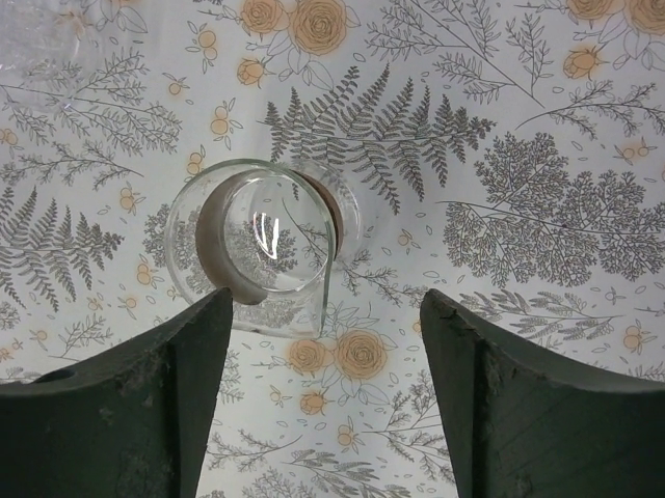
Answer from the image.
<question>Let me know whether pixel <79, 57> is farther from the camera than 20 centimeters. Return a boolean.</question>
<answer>true</answer>
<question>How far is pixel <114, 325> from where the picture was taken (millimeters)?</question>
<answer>329 millimeters</answer>
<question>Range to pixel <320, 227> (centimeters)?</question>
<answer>29.8 centimeters</answer>
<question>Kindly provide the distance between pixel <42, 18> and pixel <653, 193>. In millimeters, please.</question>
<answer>450 millimeters</answer>
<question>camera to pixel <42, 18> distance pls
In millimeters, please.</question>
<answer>299 millimeters</answer>
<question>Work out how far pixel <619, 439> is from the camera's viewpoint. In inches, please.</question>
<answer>2.1 inches</answer>
